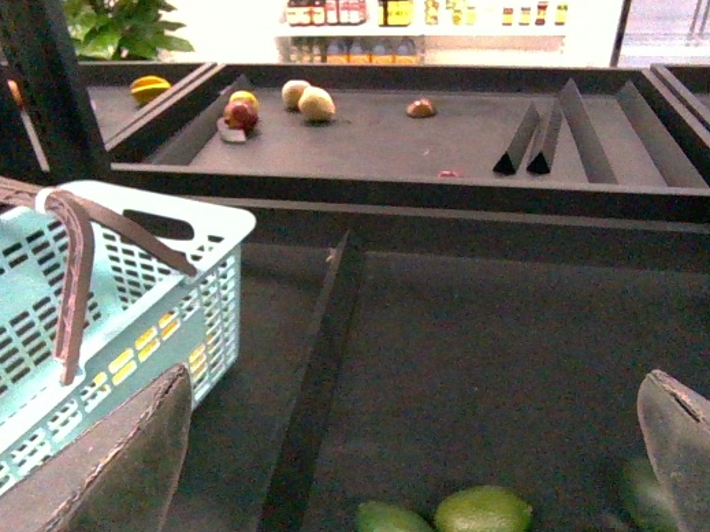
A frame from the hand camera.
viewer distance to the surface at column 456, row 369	66.7 centimeters
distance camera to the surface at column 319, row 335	62.1 centimeters
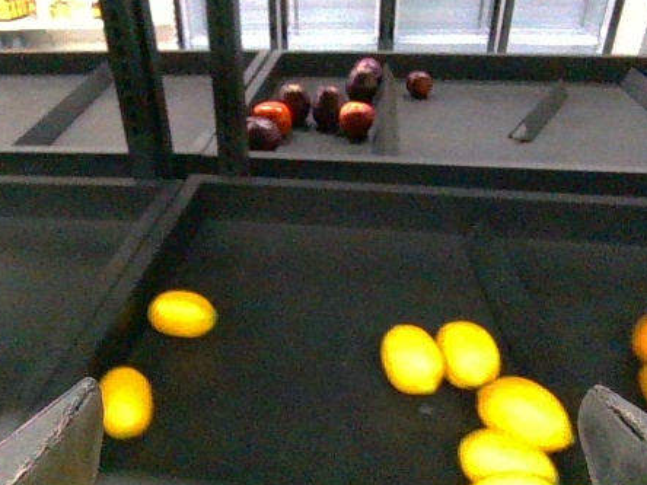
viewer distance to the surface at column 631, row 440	8.8 centimeters
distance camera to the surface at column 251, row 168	99.2 centimeters
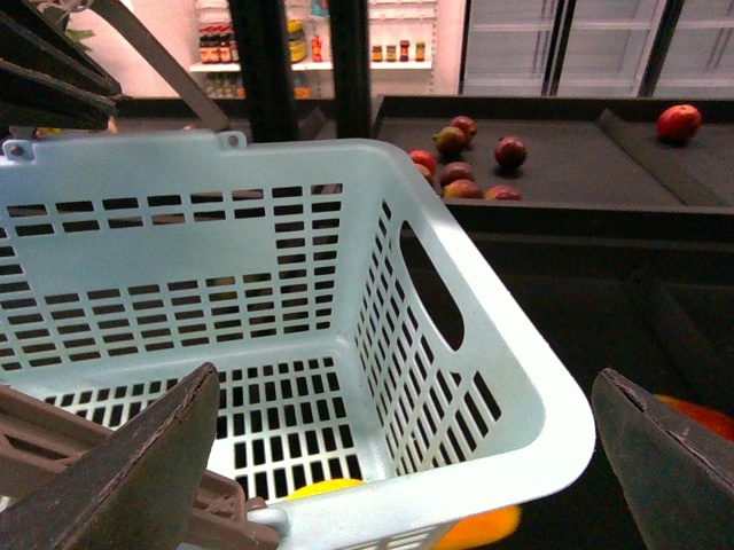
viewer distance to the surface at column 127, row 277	35.5 centimeters
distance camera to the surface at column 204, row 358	41.4 centimeters
